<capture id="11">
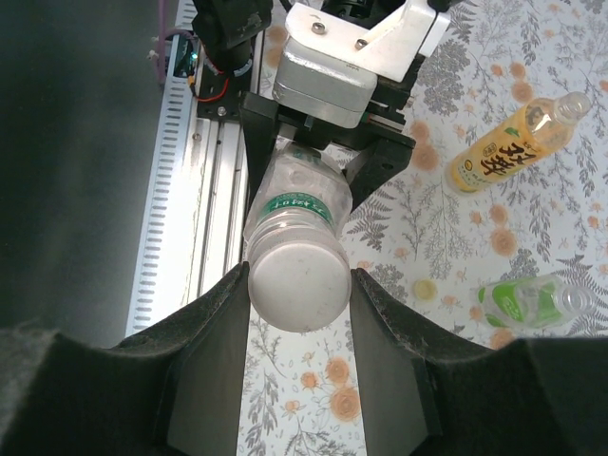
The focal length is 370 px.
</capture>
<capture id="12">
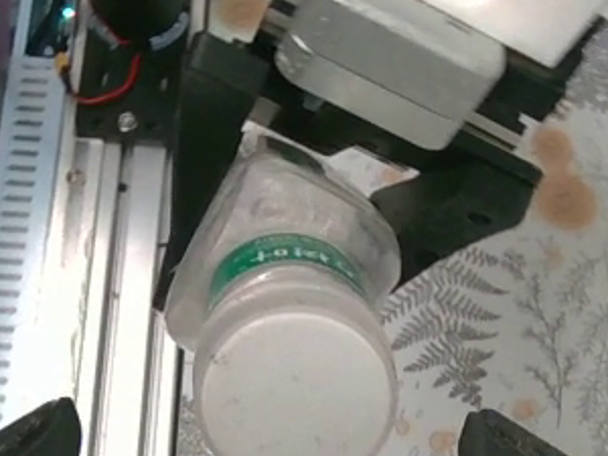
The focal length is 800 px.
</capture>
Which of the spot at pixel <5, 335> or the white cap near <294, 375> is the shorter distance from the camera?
The white cap near <294, 375>.
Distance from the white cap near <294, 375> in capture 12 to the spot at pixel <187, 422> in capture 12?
35.0 cm.
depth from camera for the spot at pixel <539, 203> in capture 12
56.5 cm.
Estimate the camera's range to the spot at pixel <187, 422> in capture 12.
47.6 cm.
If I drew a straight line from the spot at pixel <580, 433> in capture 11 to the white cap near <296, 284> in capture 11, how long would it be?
11.4 cm.
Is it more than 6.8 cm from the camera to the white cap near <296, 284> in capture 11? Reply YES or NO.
YES.
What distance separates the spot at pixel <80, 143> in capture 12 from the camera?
54.0 cm.
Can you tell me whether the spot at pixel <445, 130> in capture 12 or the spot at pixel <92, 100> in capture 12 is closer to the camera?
The spot at pixel <445, 130> in capture 12.
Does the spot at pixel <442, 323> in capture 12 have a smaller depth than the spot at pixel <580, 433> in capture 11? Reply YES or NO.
NO.
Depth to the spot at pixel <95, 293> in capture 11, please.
46.2 cm.
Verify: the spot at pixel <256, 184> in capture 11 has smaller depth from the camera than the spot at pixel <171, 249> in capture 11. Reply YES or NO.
YES.
